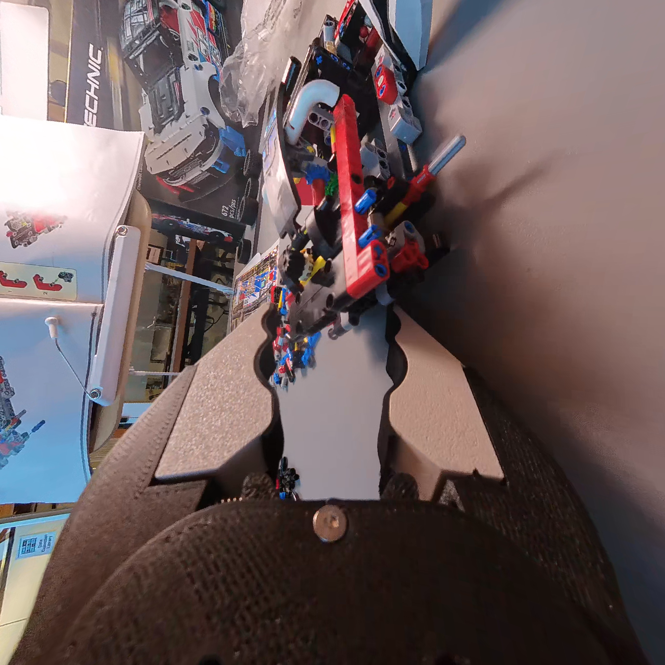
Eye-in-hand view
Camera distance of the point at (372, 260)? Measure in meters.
0.093 meters
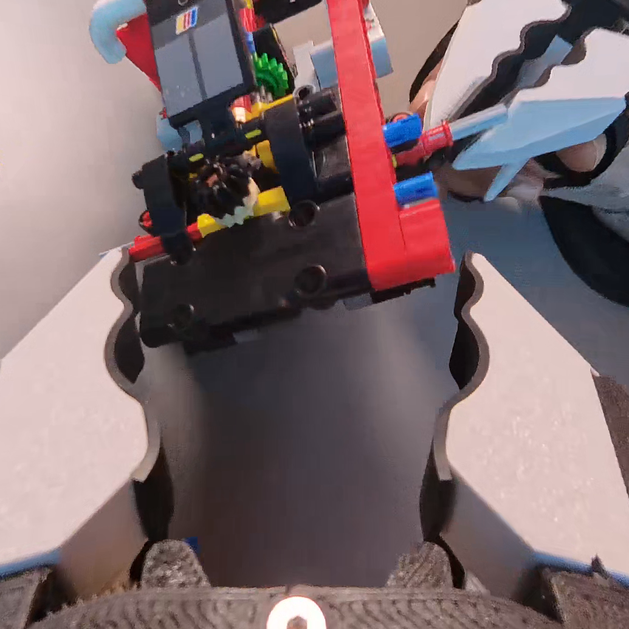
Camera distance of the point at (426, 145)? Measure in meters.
0.130 meters
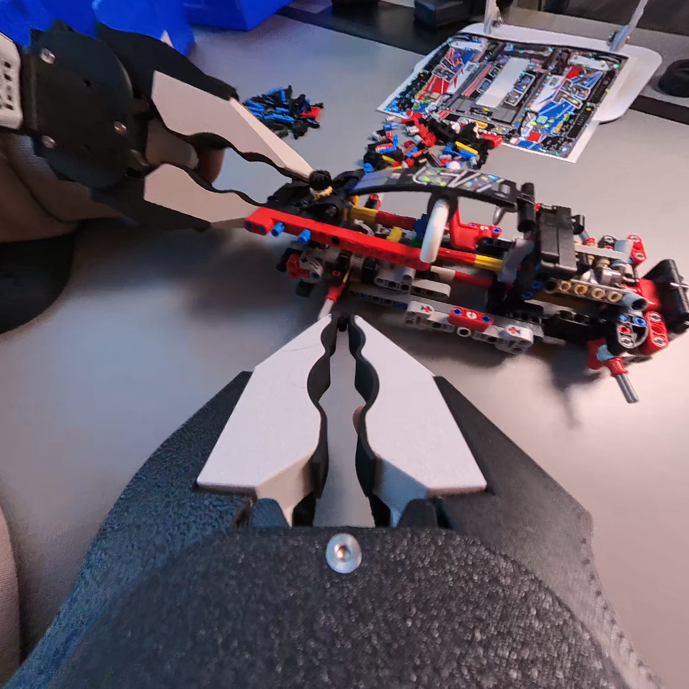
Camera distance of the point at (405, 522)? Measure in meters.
0.057 meters
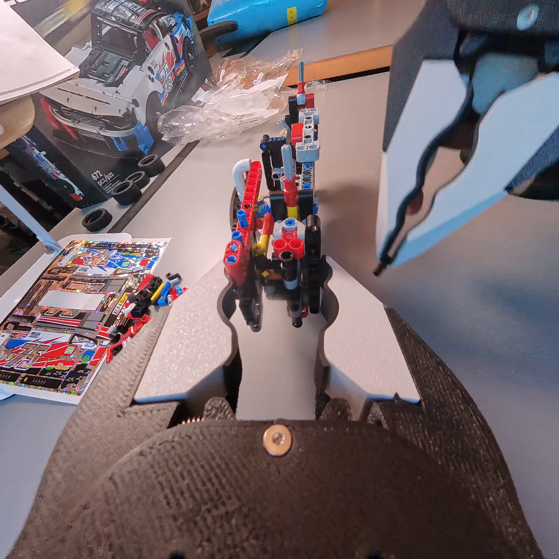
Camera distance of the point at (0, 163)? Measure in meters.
1.419 meters
